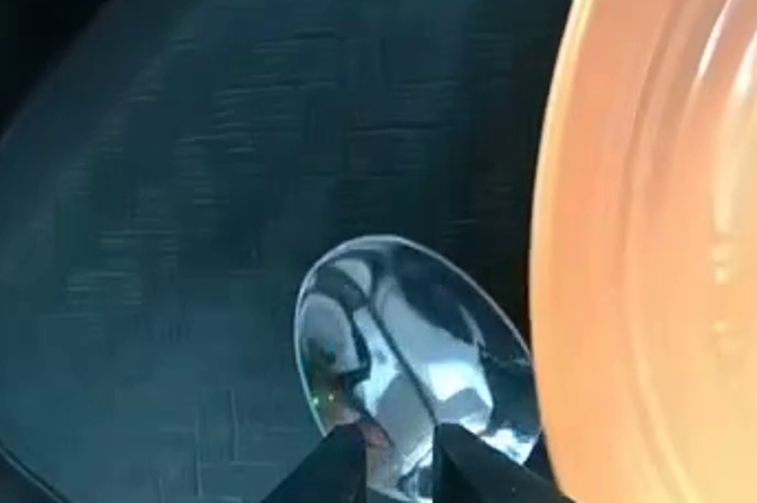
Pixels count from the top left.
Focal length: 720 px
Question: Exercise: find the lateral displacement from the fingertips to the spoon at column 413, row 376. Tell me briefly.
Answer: Just about 0.4 cm right.

